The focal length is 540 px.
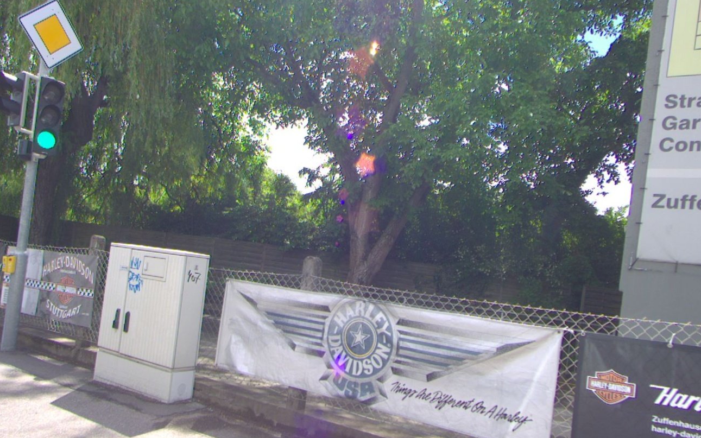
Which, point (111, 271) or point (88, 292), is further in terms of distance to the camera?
point (88, 292)

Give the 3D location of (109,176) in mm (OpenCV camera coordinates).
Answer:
(-8433, -1411, 18711)

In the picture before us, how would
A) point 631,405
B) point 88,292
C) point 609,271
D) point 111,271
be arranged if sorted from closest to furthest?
point 631,405 → point 111,271 → point 88,292 → point 609,271

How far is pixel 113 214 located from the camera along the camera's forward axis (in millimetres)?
18283

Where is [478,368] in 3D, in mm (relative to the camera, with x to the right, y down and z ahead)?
(905, 1015, 3734)

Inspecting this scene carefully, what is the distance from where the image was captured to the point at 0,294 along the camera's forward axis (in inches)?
266

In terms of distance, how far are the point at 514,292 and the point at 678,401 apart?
12.0 meters

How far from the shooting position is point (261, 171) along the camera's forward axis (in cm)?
2144

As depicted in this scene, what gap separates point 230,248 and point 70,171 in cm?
623

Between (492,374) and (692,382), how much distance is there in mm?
1159

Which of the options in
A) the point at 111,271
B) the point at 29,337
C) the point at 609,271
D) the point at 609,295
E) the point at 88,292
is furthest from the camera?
the point at 609,271

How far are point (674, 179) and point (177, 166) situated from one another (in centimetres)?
1237

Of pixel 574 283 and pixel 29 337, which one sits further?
pixel 574 283

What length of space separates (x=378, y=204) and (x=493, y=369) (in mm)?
10521

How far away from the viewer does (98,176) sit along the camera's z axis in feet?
62.2

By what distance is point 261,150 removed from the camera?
21242mm

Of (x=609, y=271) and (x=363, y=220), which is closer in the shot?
(x=363, y=220)

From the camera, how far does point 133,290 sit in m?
5.08

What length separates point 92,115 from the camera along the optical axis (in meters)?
16.9

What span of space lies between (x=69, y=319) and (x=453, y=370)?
4.60 metres

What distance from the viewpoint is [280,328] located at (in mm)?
4593

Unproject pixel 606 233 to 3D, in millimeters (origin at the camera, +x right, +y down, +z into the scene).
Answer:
(7763, 440, 16640)

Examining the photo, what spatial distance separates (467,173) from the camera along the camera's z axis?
13.6m
